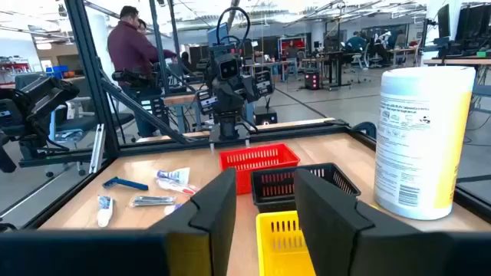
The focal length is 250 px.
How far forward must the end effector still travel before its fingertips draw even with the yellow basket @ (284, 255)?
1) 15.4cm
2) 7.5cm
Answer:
1)
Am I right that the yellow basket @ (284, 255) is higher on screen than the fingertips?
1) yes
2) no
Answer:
2)
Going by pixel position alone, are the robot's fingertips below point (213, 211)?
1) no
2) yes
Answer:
1)
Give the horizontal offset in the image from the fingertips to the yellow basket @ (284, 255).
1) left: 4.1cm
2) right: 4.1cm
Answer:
2)
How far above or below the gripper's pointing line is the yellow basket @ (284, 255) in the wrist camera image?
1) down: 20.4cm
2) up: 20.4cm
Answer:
1)
